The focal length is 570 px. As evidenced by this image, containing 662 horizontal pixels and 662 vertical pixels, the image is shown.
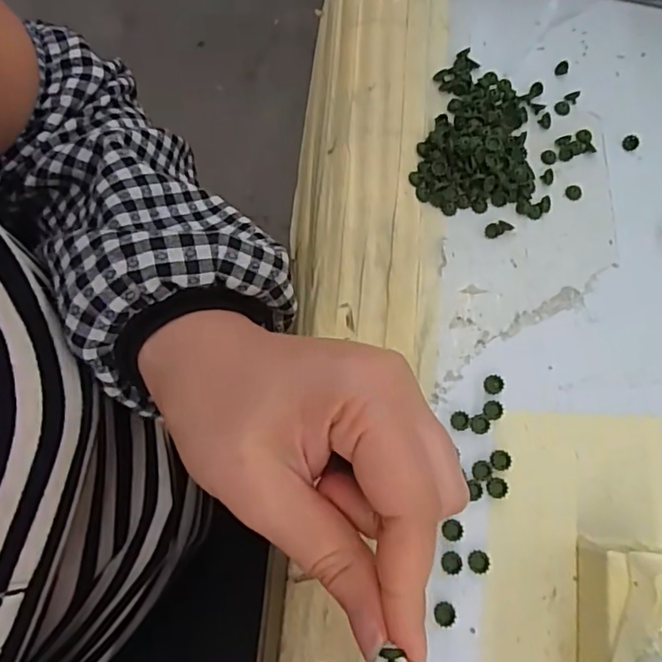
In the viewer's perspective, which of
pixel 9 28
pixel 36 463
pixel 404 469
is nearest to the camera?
pixel 404 469

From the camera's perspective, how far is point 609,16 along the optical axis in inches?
12.26

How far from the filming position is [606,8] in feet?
1.03

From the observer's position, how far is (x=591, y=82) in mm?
303

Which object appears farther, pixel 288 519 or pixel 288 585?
pixel 288 585

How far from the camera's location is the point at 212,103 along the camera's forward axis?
1202 millimetres

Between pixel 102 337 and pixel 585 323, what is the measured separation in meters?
0.21

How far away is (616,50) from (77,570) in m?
0.39

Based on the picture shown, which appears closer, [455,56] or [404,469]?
[404,469]

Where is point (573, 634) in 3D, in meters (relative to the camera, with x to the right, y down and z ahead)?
(0.101, 0.125, 0.244)

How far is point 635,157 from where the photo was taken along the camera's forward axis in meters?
0.29

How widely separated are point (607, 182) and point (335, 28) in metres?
0.18

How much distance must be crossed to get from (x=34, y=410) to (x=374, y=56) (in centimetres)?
23.9

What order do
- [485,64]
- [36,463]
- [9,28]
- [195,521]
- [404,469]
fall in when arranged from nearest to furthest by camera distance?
1. [404,469]
2. [36,463]
3. [9,28]
4. [485,64]
5. [195,521]

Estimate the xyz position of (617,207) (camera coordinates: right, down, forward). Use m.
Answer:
(0.149, -0.064, 0.285)

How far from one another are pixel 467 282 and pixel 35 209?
210mm

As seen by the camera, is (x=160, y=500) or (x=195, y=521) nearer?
(x=160, y=500)

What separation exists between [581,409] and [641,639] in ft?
0.30

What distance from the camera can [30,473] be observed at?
20.0cm

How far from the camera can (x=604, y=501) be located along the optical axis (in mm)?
255

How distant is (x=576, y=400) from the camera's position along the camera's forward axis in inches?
10.47

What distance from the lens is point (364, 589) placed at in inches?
6.83

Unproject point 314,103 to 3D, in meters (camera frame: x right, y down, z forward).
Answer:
(-0.009, -0.128, 0.311)
